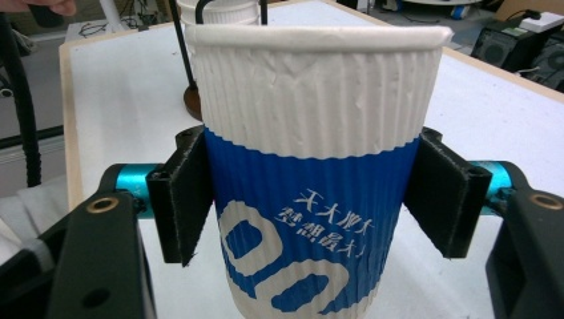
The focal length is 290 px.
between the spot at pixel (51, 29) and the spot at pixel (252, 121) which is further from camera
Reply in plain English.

The spot at pixel (51, 29).

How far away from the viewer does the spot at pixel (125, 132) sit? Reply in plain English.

The depth is 30.8 centimeters.

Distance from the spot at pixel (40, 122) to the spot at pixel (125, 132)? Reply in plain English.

Around 143.6 centimeters, point to point.

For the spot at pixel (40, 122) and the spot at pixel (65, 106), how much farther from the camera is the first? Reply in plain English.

That's about 100.7 centimeters.

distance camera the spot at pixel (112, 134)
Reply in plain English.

30.4 centimeters or so.

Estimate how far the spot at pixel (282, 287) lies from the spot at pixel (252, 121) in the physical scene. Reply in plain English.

Just about 5.1 centimeters.

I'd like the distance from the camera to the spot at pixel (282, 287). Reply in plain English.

Somewhere near 8.5 centimeters.

